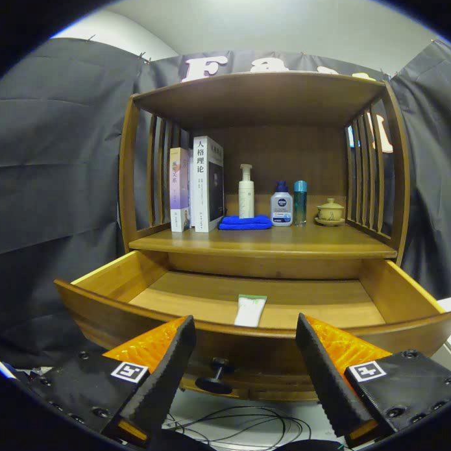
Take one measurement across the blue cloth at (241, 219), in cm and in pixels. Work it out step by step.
Actual span ≈ 12.3 cm
Edges: (222, 219), (269, 219)
Span in the image = 269 - 222 = 47 px
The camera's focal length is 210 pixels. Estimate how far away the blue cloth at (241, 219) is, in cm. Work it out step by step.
Depth = focal length · actual span / span in the image = 210 · 12.3 / 47 = 55.0 cm
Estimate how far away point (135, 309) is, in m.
0.17
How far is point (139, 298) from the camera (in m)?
0.38
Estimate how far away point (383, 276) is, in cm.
32.2
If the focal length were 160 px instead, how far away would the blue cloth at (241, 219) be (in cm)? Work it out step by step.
Depth = focal length · actual span / span in the image = 160 · 12.3 / 47 = 41.9 cm
